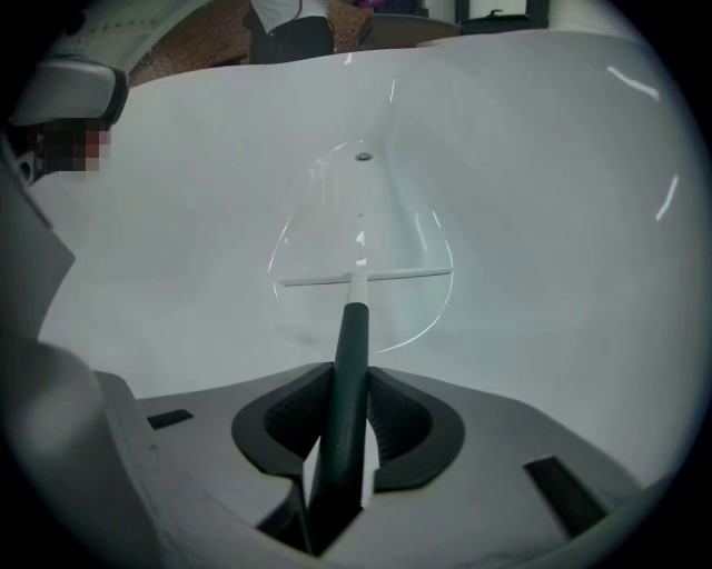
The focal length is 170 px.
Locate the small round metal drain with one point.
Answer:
[363, 157]

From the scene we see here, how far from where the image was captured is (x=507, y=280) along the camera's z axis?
18.6 centimetres

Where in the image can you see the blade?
[361, 275]

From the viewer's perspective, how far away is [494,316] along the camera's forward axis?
7.75 inches

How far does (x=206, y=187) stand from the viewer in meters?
0.332

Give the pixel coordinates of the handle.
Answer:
[350,366]
